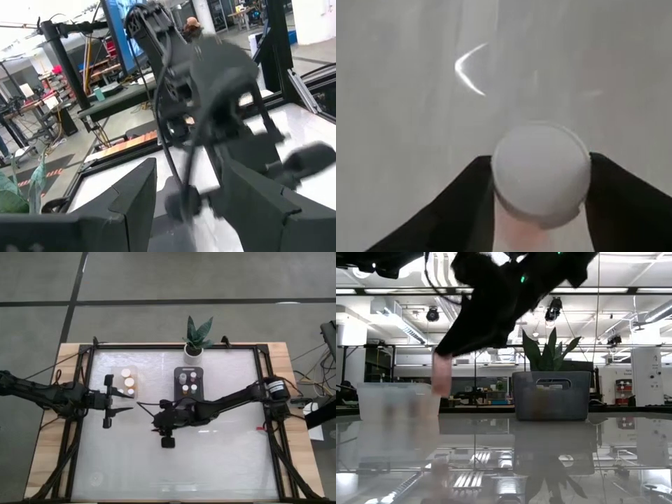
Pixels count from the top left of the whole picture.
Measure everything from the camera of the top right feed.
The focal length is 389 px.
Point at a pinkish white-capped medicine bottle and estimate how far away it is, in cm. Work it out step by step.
Position in the image: (539, 177)
Edge pixels: (537, 123), (546, 231)
Span in pixels = sqrt((546 - 537)^2 + (231 - 123)^2) = 108 px
Physical span: about 2.8 cm
Depth = focal length * physical span / span in pixels = 389 * 2.8 / 108 = 10.1 cm
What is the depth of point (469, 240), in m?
0.07
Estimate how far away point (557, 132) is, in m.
0.10
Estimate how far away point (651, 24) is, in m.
0.23
